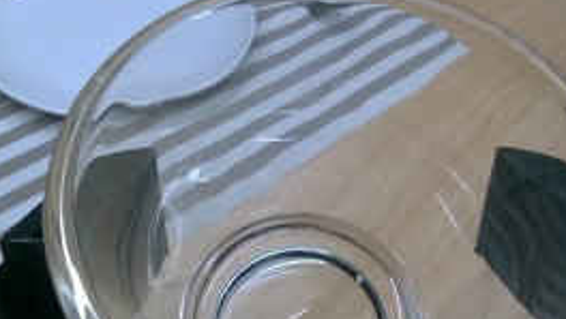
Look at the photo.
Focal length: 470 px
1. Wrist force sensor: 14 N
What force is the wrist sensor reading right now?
The wrist force sensor is reading 14 N.
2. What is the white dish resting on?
The white dish is resting on a cloth that lies on the table.
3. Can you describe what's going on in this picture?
A clear, round glass or plastic vessel fills much of the view, seen from above over a wooden surface. Behind it are a striped cloth and a white dish, and dark gripper-like pieces show at the left and right.
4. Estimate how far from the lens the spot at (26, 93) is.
0.306 m
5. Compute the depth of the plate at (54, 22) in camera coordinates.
0.361 m
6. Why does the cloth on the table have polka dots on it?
It has stripes, not polka dots.
